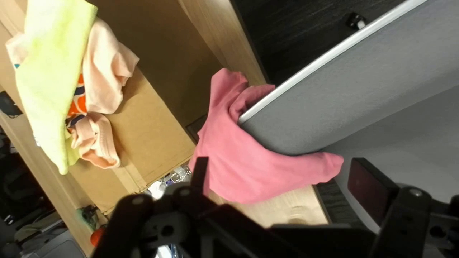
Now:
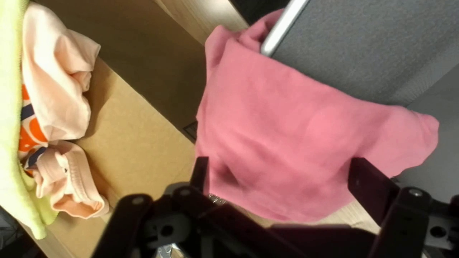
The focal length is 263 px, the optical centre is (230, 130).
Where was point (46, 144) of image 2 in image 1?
[85, 114]
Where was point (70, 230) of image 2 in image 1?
[83, 171]
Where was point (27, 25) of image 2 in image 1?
[92, 36]
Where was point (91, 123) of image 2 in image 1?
[120, 106]
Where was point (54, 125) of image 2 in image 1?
[97, 105]
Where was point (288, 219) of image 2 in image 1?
[235, 200]
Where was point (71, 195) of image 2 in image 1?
[94, 150]
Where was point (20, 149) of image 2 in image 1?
[68, 114]
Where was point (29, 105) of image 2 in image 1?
[82, 87]
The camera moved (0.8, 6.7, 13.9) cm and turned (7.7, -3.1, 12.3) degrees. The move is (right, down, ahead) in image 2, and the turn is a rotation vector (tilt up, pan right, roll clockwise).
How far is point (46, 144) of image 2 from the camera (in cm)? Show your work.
In image 1: (85, 114)
Lens distortion: small
Corrected for the turn = (85, 114) rotated by (-7.7, 3.1, -12.3) degrees = (105, 178)
Parallax in x = 105 - 46 = 59 px
Pixels from centre = 105 - 230 = -125 px
Depth = (focal length * move right - pixels from centre * move ahead) / parallax = (263 * 0.8 - (-125) * 13.9) / 59 = (210.4 - (-1737.5)) / 59 = 1947.9 / 59 = 33.0 cm
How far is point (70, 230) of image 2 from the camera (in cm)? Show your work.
In image 1: (83, 171)
Lens distortion: small
Corrected for the turn = (83, 171) rotated by (-7.7, 3.1, -12.3) degrees = (112, 236)
Parallax in x = 112 - 70 = 42 px
Pixels from centre = 112 - 230 = -118 px
Depth = (focal length * move right - pixels from centre * move ahead) / parallax = (263 * 0.8 - (-118) * 13.9) / 42 = (210.4 - (-1640.2)) / 42 = 1850.6 / 42 = 44.1 cm
